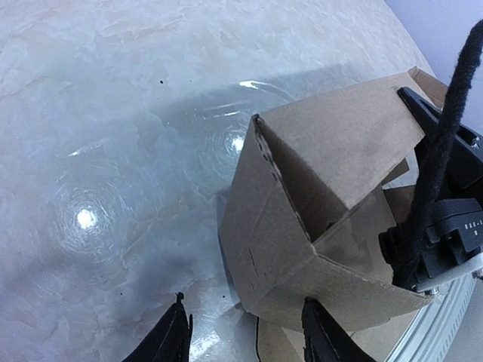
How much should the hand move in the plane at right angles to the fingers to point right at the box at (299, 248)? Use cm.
right by 1.7 centimetres; up by 3.2 centimetres

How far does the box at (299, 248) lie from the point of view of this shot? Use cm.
8.2 centimetres

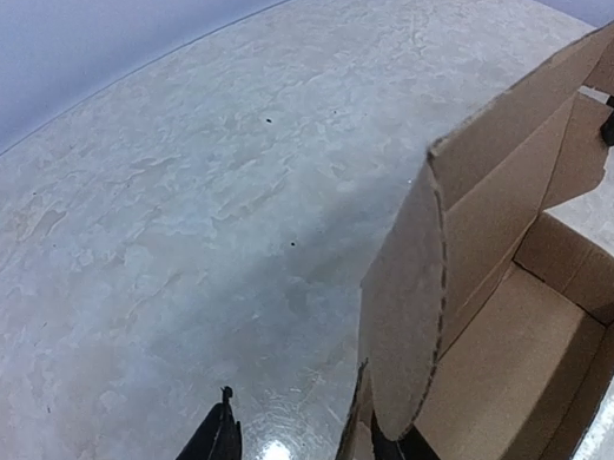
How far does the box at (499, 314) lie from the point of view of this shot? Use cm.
24.4 centimetres

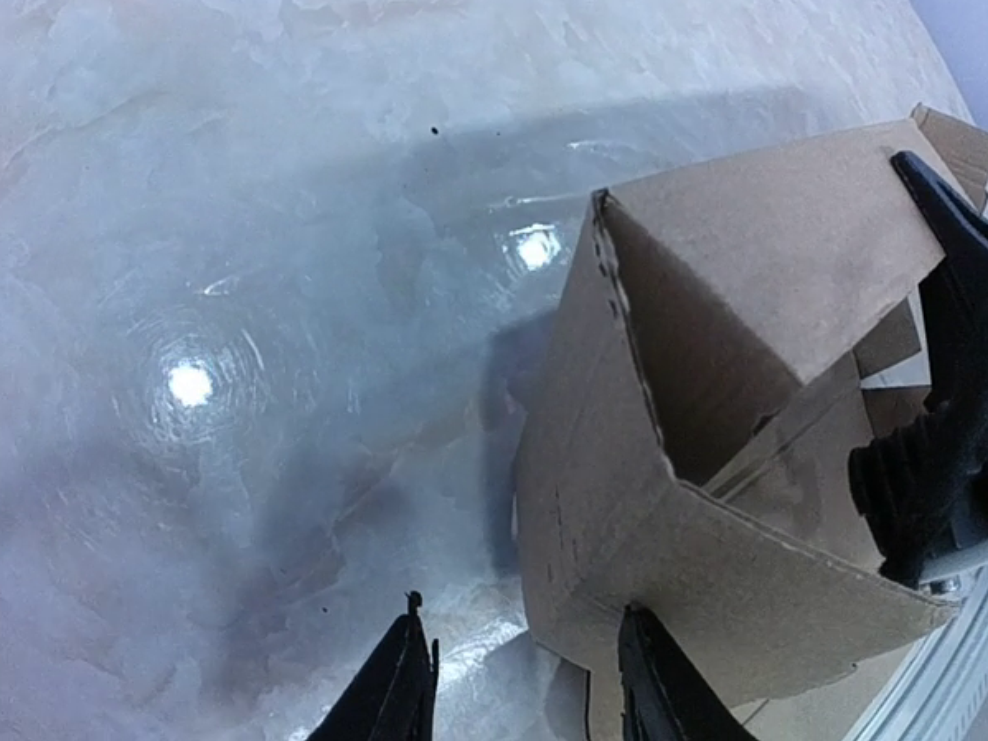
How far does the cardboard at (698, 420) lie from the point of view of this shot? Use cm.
9.7 centimetres

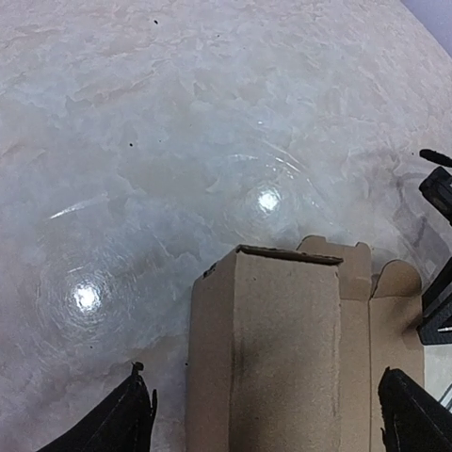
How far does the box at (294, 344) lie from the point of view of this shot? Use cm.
13.2 centimetres

